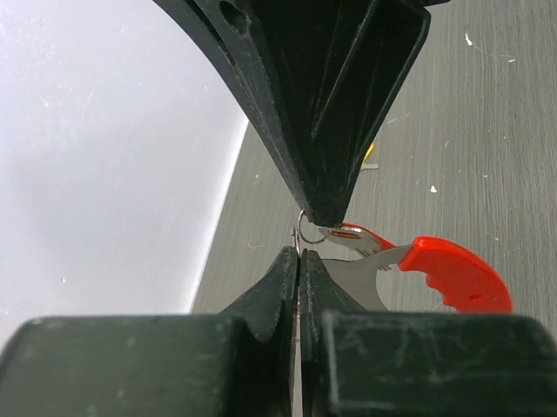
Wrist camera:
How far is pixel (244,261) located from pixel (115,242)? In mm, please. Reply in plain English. As the crow flies, pixel (244,261) to pixel (115,242) is 251 millimeters.
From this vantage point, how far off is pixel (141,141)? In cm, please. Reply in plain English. From where the picture was taken, pixel (141,141) is about 80 centimeters away.
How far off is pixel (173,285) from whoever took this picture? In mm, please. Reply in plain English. From where the picture was taken, pixel (173,285) is about 793 millimeters away.
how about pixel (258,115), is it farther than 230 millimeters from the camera No.
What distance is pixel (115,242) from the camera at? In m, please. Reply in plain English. Pixel (115,242) sits 0.73 meters from the camera.
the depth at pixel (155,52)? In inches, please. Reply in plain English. Pixel (155,52) appears at a camera distance of 34 inches.
